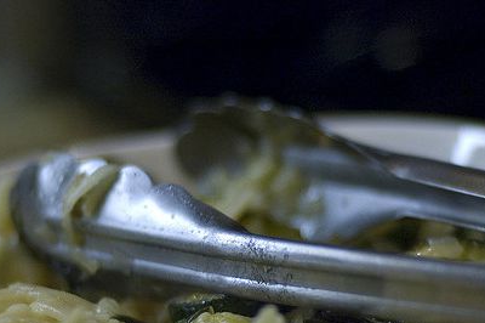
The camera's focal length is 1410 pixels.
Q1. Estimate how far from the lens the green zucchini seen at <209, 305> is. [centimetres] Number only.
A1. 41.9

